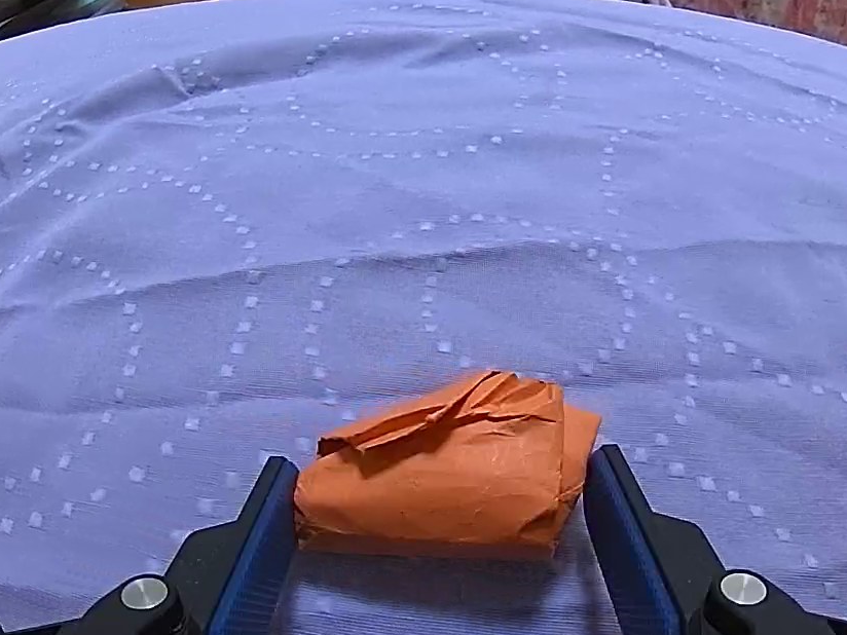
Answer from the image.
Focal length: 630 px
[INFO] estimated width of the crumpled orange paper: 1.3 inches
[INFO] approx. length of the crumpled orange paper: 2.0 inches
